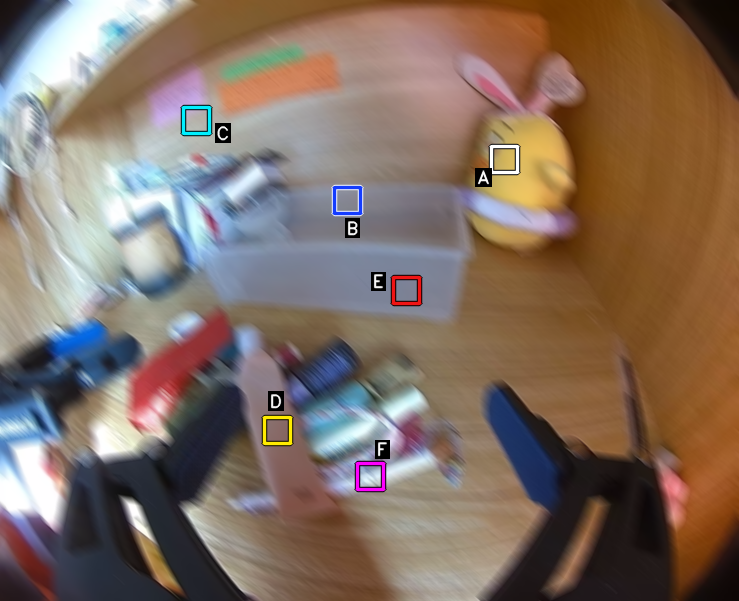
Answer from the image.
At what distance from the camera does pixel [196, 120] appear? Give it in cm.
Approximately 36.8 cm.
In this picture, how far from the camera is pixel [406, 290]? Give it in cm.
Approximately 23.4 cm.
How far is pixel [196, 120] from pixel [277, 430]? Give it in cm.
Approximately 52.7 cm.
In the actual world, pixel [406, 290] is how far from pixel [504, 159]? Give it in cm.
Approximately 18.5 cm.
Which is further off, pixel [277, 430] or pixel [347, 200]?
Pixel [347, 200].
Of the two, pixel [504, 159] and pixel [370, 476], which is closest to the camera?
Pixel [370, 476].
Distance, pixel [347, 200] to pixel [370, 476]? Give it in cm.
Approximately 31.1 cm.
